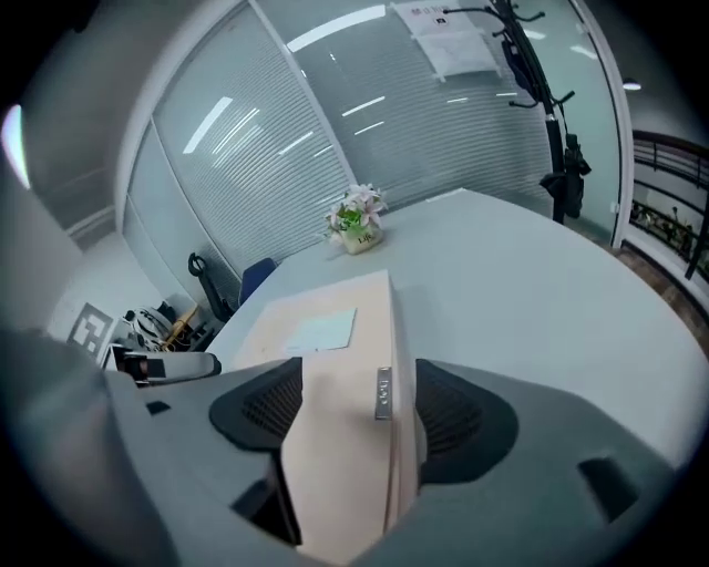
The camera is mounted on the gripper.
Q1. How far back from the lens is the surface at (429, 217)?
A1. 47.9 cm

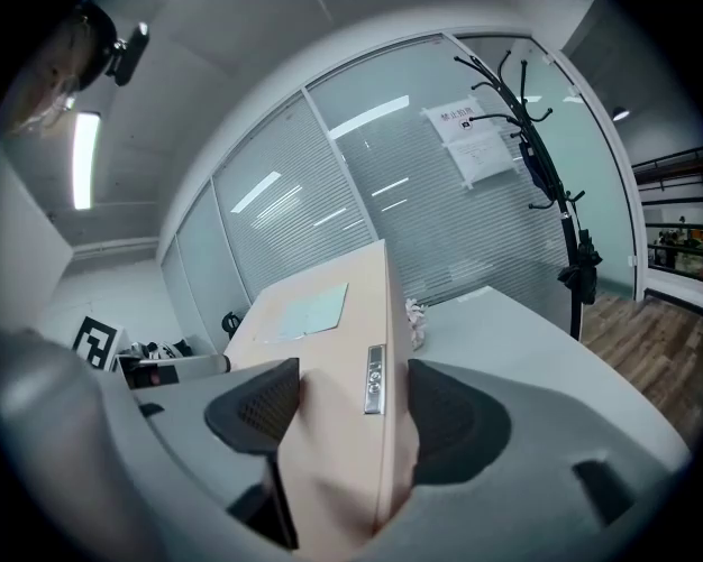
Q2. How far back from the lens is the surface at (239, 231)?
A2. 111.5 cm

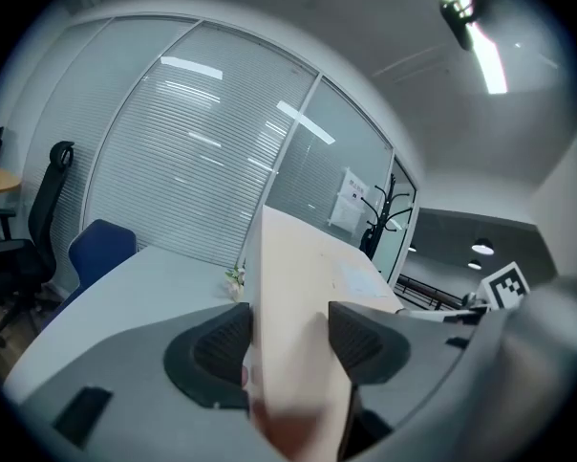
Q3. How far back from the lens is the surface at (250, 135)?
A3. 72.6 cm

